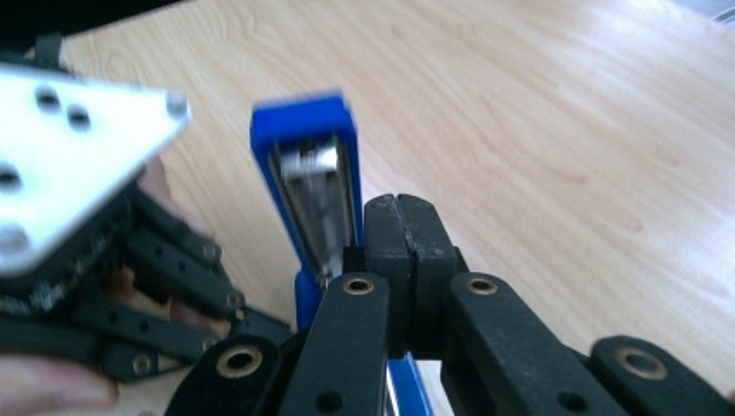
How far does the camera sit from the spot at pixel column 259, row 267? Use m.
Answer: 0.215
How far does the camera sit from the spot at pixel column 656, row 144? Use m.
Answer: 0.260
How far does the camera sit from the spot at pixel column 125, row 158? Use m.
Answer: 0.097
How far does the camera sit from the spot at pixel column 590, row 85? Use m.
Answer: 0.296
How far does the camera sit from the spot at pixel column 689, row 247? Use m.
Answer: 0.216
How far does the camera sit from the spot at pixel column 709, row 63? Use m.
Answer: 0.308
